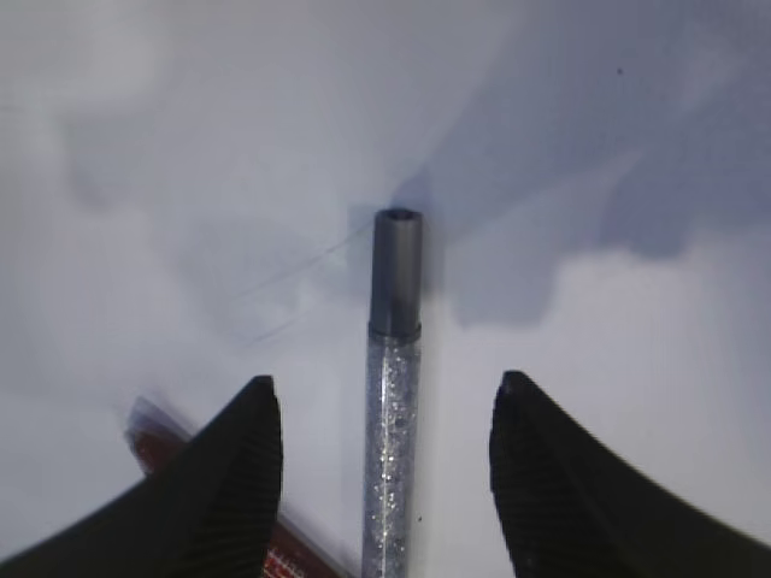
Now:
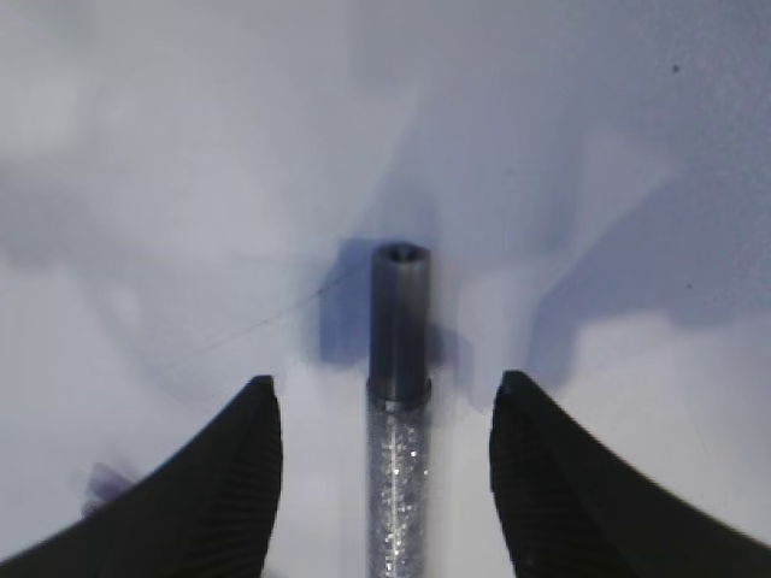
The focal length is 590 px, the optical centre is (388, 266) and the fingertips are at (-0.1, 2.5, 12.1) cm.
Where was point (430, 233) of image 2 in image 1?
[425, 198]
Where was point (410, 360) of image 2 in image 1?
[404, 301]
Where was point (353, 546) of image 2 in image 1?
[354, 462]
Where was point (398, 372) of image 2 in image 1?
[393, 311]
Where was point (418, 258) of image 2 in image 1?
[413, 218]
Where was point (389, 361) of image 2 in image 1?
[387, 301]
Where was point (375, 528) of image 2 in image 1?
[371, 449]
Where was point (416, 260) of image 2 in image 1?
[411, 219]
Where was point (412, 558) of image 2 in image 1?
[401, 477]
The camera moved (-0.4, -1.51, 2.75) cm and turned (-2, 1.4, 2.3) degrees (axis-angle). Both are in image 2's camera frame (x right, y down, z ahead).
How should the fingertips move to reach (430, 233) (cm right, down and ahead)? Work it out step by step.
In image 1: (425, 198)
Lens distortion: small
With the camera's turn undone = (425, 198) rotated by (2, -1.4, -2.3) degrees = (408, 176)
Shift in y = 176 - 233 = -57 px
Pixels from centre = 176 - 266 = -90 px
Depth = (focal length * move down - pixels from centre * move ahead) / shift = (590 * (-1.51) - (-90) * 2.75) / (-57) = (-890.9 - (-247.5)) / (-57) = -643.4 / (-57) = 11.3 cm
Right of the camera = (x - centre x) * depth / focal length = (430 - 388) * 11.3 / 590 = 0.8 cm
Down from the camera = (y - centre y) * depth / focal length = (233 - 266) * 11.3 / 590 = -0.6 cm
From the fingertips = (right, down, depth) - fingertips = (0.8, -0.6, 11.3) - (-0.1, 2.5, 12.1) = (0.9, -3.1, -0.8) cm
Between the fingers? no
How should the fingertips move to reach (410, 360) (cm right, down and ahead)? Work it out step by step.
In image 1: (404, 301)
Lens distortion: small
With the camera's turn undone = (404, 301) rotated by (2, -1.4, -2.3) degrees = (391, 280)
Shift in y = 280 - 360 = -80 px
Pixels from centre = 280 - 266 = 14 px
Depth = (focal length * move down - pixels from centre * move ahead) / shift = (590 * (-1.51) - 14 * 2.75) / (-80) = (-890.9 - 38.5) / (-80) = -929.4 / (-80) = 11.6 cm
Right of the camera = (x - centre x) * depth / focal length = (410 - 388) * 11.6 / 590 = 0.4 cm
Down from the camera = (y - centre y) * depth / focal length = (360 - 266) * 11.6 / 590 = 1.8 cm
From the fingertips = (right, down, depth) - fingertips = (0.4, 1.8, 11.6) - (-0.1, 2.5, 12.1) = (0.5, -0.7, -0.5) cm
Between the fingers? yes
